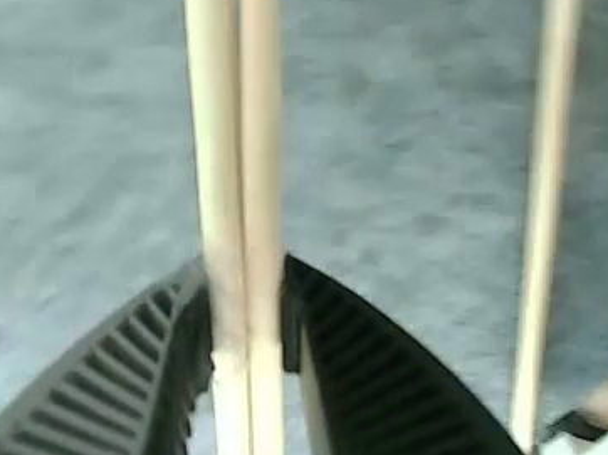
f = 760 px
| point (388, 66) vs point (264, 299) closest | point (264, 299) |
